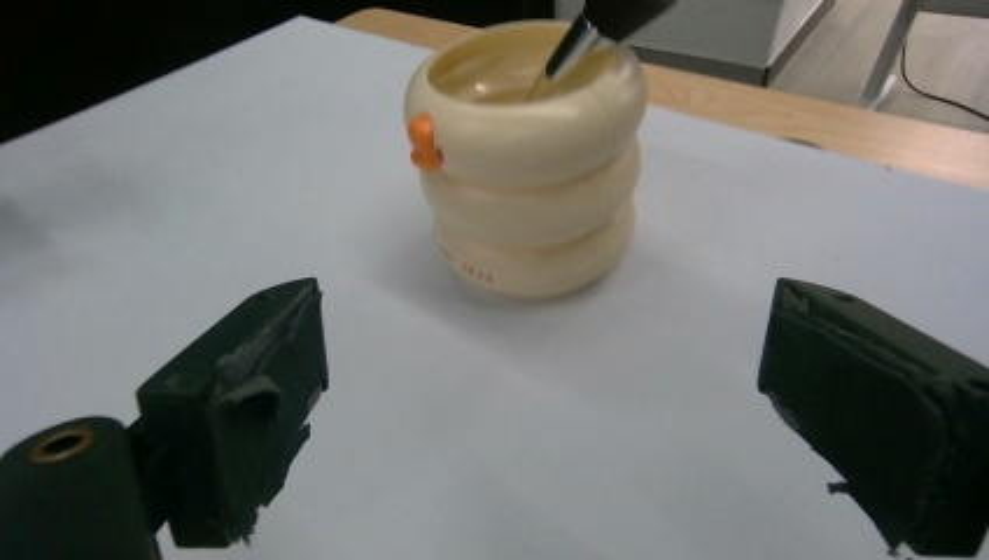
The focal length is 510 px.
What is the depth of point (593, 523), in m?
0.175
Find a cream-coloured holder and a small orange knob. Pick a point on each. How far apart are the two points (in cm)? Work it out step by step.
Cream-coloured holder: pixel (530, 176), depth ≈ 19.0 cm
Small orange knob: pixel (425, 141), depth ≈ 19.4 cm
Difference in the image plane ≈ 4.2 cm
Depth difference = 19.4 - 19.0 = 0.4 cm
Straight-line distance = √(difference in the image plane² + depth difference²) = √(4.2² + 0.4²) = 4.2 cm
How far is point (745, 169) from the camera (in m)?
0.297
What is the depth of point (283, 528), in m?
0.188
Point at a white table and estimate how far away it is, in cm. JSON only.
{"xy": [176, 197], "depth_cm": 35.3}
